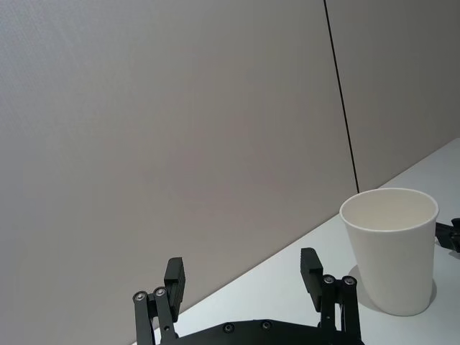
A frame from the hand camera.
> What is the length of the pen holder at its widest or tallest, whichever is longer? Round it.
around 12 cm
